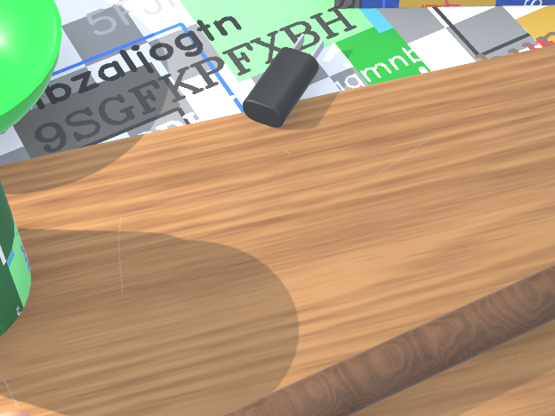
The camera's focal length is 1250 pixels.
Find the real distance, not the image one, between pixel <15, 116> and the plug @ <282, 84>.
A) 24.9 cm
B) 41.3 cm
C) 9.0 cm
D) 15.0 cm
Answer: D)
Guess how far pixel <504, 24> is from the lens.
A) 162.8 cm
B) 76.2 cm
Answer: B)
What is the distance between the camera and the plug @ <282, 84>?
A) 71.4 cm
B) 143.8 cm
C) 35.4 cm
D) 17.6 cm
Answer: A)
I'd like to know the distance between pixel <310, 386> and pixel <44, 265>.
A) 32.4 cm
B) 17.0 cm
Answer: B)
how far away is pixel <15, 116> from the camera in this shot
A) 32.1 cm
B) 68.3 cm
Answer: B)
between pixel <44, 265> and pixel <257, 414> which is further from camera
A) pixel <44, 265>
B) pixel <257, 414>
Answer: A)
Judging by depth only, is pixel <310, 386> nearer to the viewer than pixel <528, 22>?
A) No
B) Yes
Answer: B)
